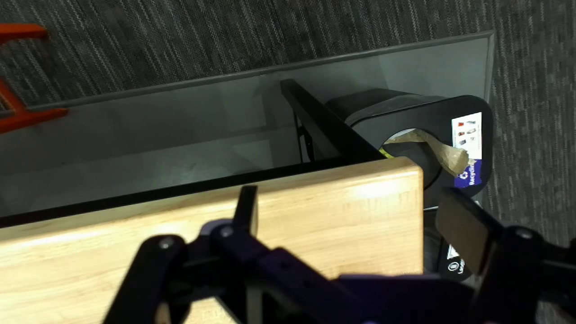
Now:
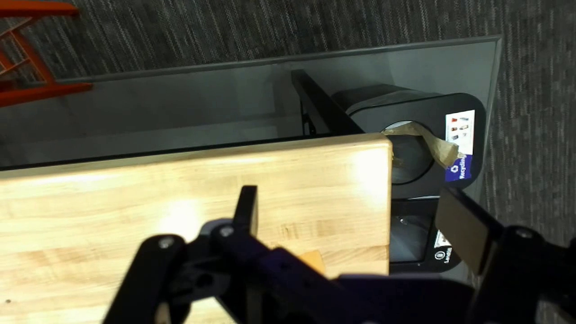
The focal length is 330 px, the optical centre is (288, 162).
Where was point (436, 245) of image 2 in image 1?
[449, 256]
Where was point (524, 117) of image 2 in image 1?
[522, 112]
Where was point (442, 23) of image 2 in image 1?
[432, 22]
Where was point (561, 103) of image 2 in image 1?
[557, 95]
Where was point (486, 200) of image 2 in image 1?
[488, 200]
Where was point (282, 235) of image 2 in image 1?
hidden
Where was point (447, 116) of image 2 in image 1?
[453, 120]
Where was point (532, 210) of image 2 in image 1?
[535, 206]
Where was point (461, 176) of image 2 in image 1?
[471, 182]
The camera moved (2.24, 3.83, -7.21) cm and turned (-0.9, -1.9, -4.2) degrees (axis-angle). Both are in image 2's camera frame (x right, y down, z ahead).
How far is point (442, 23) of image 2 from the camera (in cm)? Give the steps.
In image 1: (432, 22)
Lens distortion: small
With the camera's turn undone = (432, 22) rotated by (0.9, 1.9, 4.2) degrees = (457, 25)
Parallax in x = 457 - 442 = 15 px
Pixels from centre = 457 - 288 = 169 px
Depth = (focal length × move right - pixels from centre × move ahead) / parallax = (330 × 2.24 - 169 × (-7.21)) / 15 = (739.2 - (-1218.49)) / 15 = 1957.69 / 15 = 130.5 cm
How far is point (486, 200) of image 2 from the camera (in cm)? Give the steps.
In image 1: (488, 200)
Lens distortion: small
With the camera's turn undone = (488, 200) rotated by (0.9, 1.9, 4.2) degrees = (500, 211)
Parallax in x = 500 - 486 = 14 px
Pixels from centre = 500 - 288 = 212 px
Depth = (focal length × move right - pixels from centre × move ahead) / parallax = (330 × 2.24 - 212 × (-7.21)) / 14 = (739.2 - (-1528.52)) / 14 = 2267.72 / 14 = 162.0 cm
